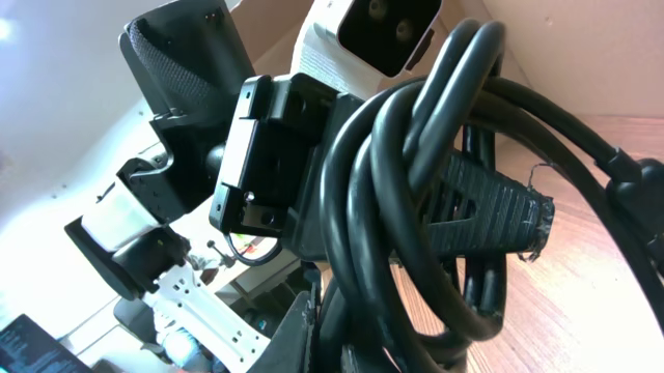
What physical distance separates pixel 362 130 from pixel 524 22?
86.6 centimetres

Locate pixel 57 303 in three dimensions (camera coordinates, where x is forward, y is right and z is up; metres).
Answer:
(2.741, -2.232, -0.966)

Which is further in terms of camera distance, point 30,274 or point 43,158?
point 30,274

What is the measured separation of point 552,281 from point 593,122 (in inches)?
17.69

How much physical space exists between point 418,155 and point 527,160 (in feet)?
2.772

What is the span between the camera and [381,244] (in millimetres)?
71

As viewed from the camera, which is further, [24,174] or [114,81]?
[24,174]

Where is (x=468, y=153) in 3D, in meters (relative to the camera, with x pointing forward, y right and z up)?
(0.103, 0.043, 0.010)

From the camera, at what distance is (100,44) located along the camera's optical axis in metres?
2.217

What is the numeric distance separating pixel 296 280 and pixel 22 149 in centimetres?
221.1

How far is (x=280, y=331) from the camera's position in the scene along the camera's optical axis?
69 mm

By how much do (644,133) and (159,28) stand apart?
783 millimetres

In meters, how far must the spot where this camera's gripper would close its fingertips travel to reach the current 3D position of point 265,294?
2.554

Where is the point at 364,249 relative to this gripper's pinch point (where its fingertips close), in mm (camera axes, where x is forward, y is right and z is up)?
(-24, 8, 22)

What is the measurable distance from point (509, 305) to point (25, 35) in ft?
10.074

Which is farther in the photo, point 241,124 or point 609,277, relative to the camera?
point 609,277

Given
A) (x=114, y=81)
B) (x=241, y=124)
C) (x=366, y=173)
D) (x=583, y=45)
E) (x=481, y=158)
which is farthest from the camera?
(x=114, y=81)

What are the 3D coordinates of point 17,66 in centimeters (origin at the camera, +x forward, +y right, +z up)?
(225.7, -210.6, 80.7)

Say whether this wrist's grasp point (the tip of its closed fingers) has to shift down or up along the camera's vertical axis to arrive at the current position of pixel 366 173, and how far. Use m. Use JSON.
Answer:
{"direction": "up", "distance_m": 0.038}

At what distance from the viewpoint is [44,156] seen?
2.440 metres

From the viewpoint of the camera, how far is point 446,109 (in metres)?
0.072

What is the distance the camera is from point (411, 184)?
0.231 feet

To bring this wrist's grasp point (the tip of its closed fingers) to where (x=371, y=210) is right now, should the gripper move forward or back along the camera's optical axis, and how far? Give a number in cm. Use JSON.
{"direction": "back", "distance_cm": 2.3}

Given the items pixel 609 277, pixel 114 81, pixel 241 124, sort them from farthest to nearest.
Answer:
pixel 114 81 → pixel 609 277 → pixel 241 124

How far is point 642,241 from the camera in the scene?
10.4 centimetres

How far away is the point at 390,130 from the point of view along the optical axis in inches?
2.88

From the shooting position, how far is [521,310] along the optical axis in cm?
47.6
